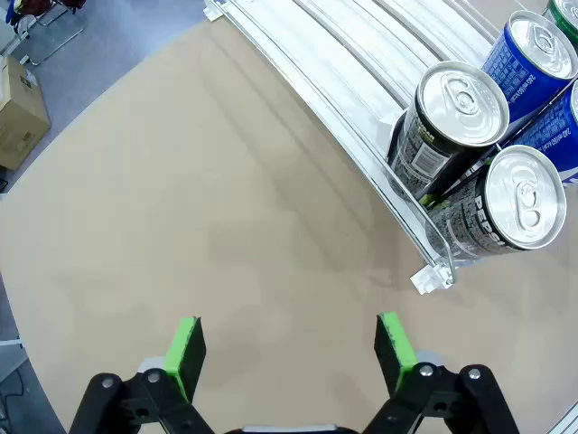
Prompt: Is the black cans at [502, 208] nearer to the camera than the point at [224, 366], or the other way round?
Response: the black cans at [502, 208]

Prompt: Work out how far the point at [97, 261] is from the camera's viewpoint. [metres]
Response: Depth: 0.289 metres.

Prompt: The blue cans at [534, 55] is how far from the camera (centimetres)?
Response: Close to 12.3 centimetres.

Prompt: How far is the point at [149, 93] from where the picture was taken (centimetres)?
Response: Somewhere near 31.7 centimetres.

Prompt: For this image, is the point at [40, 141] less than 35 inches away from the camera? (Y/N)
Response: N

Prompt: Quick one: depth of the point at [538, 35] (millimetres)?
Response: 126 millimetres from the camera.

